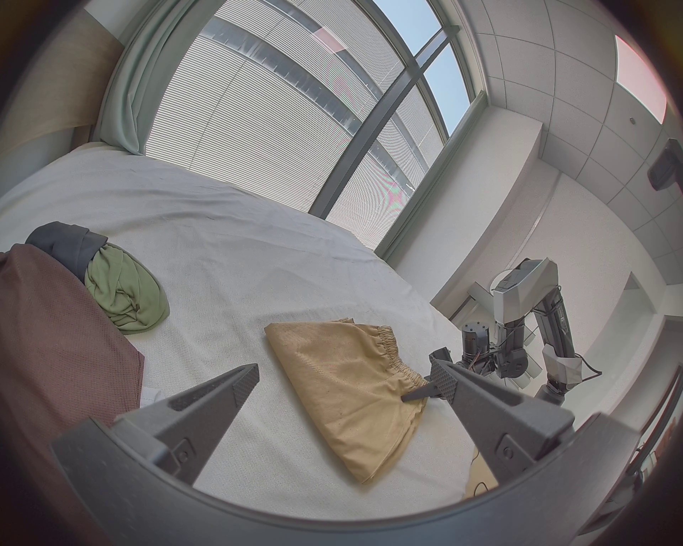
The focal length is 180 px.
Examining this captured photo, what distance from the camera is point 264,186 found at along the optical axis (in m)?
1.141

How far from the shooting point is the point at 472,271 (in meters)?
2.171

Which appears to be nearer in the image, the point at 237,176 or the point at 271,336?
the point at 271,336

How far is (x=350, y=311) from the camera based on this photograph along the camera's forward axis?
19.12 inches

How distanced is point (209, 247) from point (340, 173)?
1.294 m

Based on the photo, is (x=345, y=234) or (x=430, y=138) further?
(x=430, y=138)

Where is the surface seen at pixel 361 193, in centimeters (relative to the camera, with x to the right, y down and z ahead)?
(18.7, -74.4, 162.3)

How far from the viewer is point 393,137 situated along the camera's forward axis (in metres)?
1.404

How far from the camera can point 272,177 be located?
3.730ft

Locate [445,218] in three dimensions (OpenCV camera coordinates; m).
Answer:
(1.162, -0.622, 1.862)

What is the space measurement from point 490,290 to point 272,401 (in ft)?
9.366

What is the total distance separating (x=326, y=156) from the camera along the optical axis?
1286 mm

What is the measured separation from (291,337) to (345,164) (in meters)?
1.457

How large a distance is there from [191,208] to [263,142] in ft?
2.671

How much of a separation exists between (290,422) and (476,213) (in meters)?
2.276

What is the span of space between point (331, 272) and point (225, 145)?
38.38 inches

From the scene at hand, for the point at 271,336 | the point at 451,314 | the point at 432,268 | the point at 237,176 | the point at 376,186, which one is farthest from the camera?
the point at 451,314

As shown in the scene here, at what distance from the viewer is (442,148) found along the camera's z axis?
173.2 cm

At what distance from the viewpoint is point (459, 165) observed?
1.742m

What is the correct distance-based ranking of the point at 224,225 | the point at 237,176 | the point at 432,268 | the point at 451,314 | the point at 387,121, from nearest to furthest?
the point at 224,225, the point at 237,176, the point at 387,121, the point at 432,268, the point at 451,314

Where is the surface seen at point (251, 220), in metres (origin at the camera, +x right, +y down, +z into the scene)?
(-0.334, -0.198, 0.625)

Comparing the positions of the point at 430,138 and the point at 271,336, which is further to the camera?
the point at 430,138

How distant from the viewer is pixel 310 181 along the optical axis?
135.1 cm
